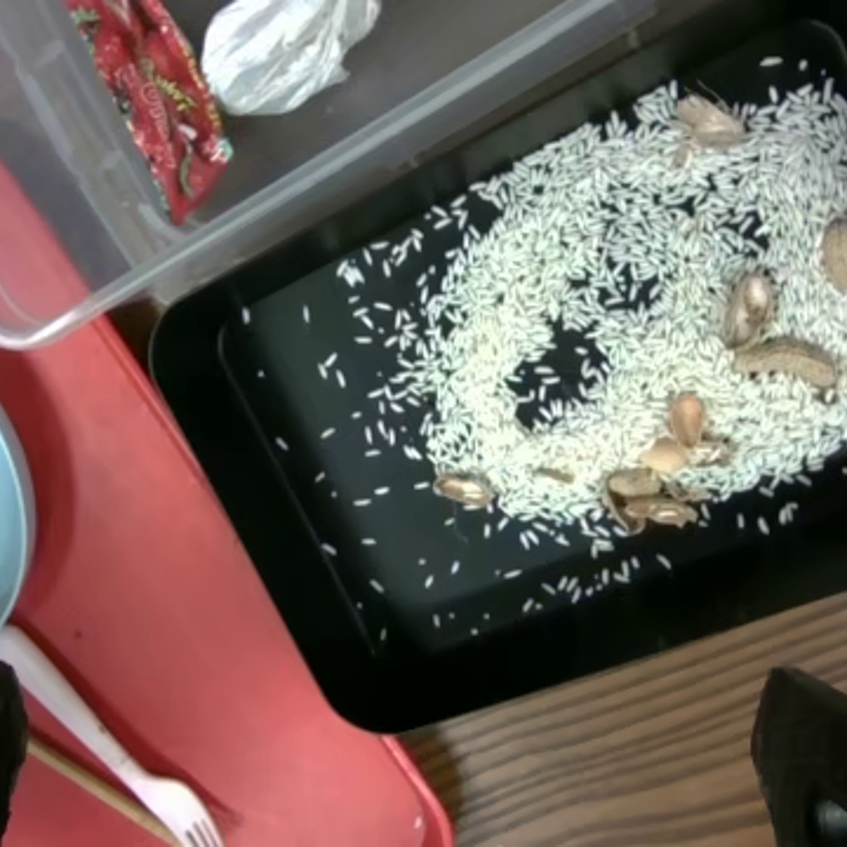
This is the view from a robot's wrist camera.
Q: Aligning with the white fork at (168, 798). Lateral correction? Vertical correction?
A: 0.108 metres to the left / 0.248 metres down
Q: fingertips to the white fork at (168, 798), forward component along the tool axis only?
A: 0.187 metres
